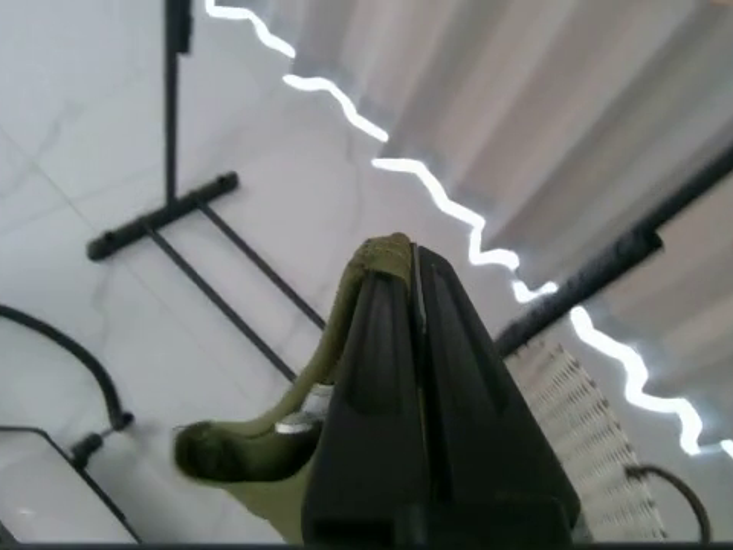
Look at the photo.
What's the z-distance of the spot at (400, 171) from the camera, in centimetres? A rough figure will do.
154 centimetres
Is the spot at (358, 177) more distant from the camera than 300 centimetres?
nope
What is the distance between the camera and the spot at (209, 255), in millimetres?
1170 millimetres
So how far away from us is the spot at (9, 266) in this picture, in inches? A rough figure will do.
40 inches
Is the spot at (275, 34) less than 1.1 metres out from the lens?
nope
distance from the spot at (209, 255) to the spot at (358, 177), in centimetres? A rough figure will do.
52 centimetres
